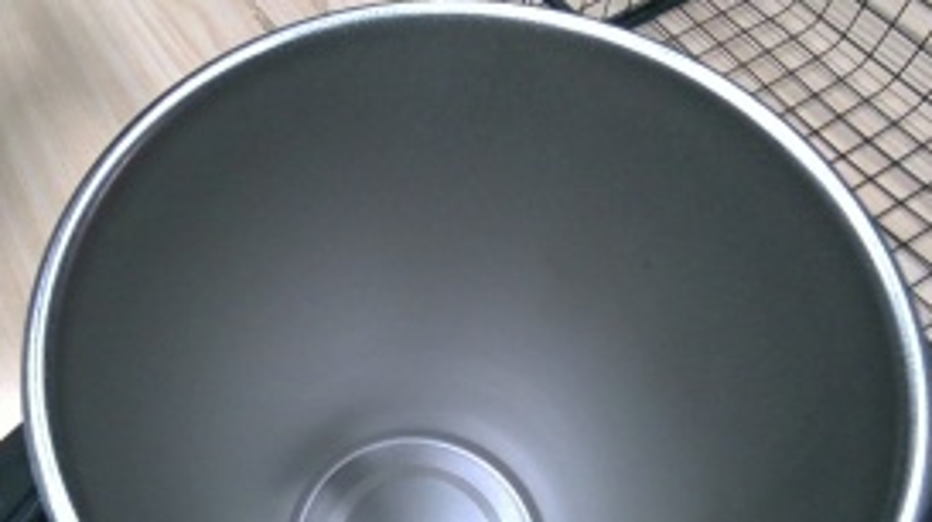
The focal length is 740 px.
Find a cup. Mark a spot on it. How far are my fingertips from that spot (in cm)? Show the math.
Where the fingertips would meet: at (426, 397), depth ≈ 11.2 cm
Cup: at (462, 370), depth ≈ 12.5 cm
Ahead = object depth - fingertip depth = 12.5 - 11.2 = 1.3 cm
Right of the fingertips ≈ 0.7 cm
Down from the fingertips ≈ -0.4 cm
Distance = √(ahead² + right² + down²) = √(1.3² + 0.7² + (-0.4)²) = 1.5 cm
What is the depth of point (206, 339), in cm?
9.1
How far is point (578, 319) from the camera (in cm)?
10.0
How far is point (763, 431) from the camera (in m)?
0.076
